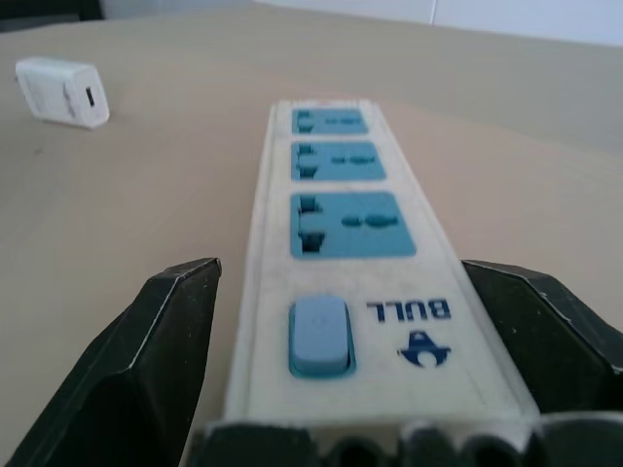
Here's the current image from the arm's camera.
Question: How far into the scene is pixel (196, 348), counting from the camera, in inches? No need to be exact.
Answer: 3

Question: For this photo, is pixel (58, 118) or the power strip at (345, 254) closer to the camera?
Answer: power strip at (345, 254)

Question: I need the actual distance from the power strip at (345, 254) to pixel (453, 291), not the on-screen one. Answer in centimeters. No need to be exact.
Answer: 3

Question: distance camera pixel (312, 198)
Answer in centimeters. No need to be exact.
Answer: 12

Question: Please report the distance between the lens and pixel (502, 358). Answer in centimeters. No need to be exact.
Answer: 7

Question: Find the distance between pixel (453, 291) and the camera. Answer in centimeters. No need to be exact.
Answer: 9

